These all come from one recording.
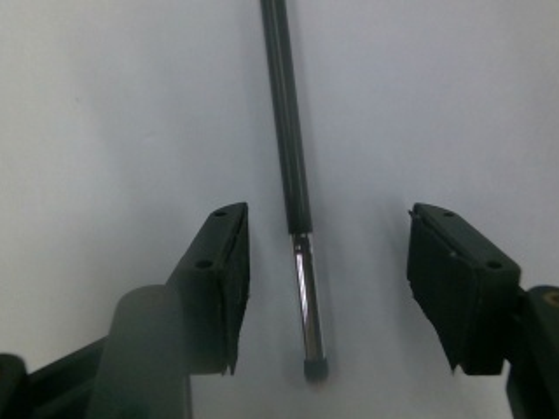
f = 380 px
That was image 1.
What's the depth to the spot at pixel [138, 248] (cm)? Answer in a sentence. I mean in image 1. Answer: The estimated depth of the spot at pixel [138, 248] from the camera is 12.9 centimetres.
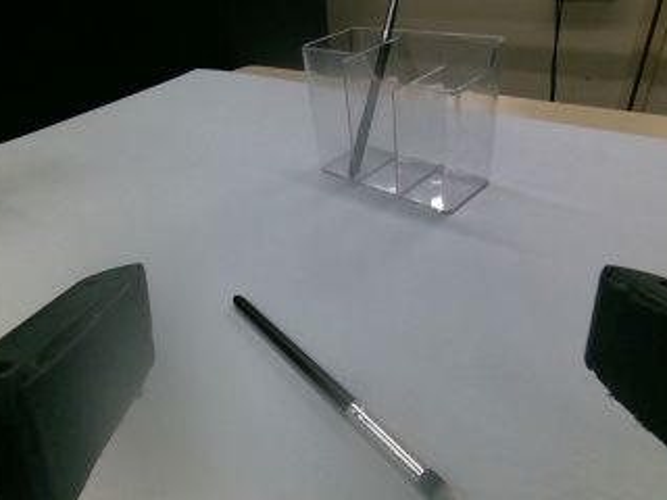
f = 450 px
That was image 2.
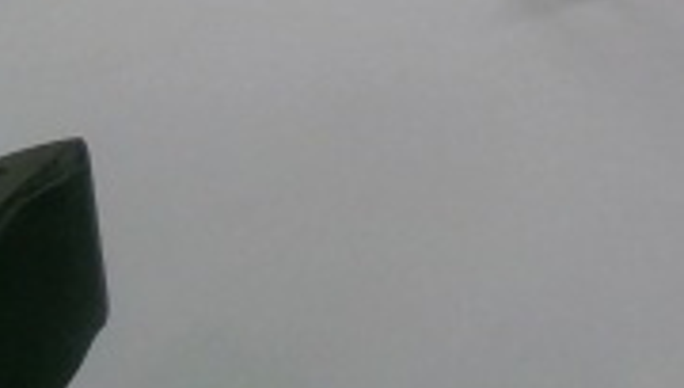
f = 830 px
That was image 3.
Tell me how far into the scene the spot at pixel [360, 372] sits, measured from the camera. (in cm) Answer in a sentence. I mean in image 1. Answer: The spot at pixel [360, 372] has a depth from the camera of 12.5 centimetres.
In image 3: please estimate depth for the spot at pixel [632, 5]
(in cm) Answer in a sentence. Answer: In camera coordinates, the spot at pixel [632, 5] has a depth of 37.3 centimetres.
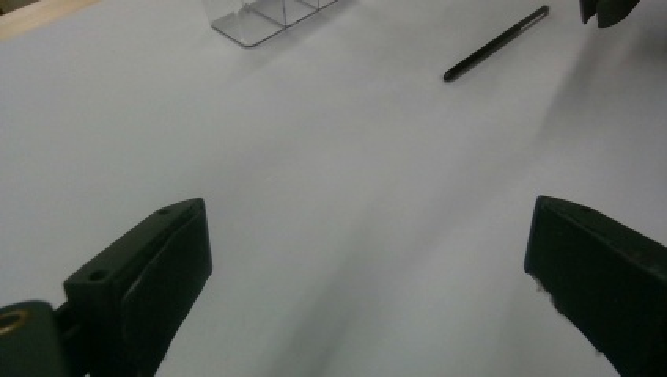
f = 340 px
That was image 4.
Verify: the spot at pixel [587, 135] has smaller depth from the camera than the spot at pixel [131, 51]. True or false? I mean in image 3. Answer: true
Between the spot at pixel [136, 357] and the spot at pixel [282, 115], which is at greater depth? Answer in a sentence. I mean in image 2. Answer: Measured from the camera, the farther of the spot at pixel [136, 357] and the spot at pixel [282, 115] is the spot at pixel [282, 115].
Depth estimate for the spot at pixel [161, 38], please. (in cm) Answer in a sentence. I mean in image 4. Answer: From where the picture was taken, the spot at pixel [161, 38] is about 29.1 centimetres away.
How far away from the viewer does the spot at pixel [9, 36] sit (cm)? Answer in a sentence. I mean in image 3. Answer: The distance from the camera to the spot at pixel [9, 36] is 35.5 centimetres.
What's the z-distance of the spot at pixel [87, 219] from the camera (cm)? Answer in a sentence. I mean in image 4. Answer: The depth of the spot at pixel [87, 219] is 19.0 centimetres.
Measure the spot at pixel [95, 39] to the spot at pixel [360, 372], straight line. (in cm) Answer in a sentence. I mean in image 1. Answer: The direct distance between the spot at pixel [95, 39] and the spot at pixel [360, 372] works out to 13.9 centimetres.
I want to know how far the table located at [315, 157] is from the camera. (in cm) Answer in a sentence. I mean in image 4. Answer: From where the picture was taken, the table located at [315, 157] is about 21.6 centimetres away.
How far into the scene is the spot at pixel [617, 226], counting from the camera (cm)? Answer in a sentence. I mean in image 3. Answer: The camera's distance to the spot at pixel [617, 226] comes out to 25.9 centimetres.
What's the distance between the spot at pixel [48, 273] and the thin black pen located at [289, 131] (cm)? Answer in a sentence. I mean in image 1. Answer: The distance from the spot at pixel [48, 273] to the thin black pen located at [289, 131] is 9.6 centimetres.
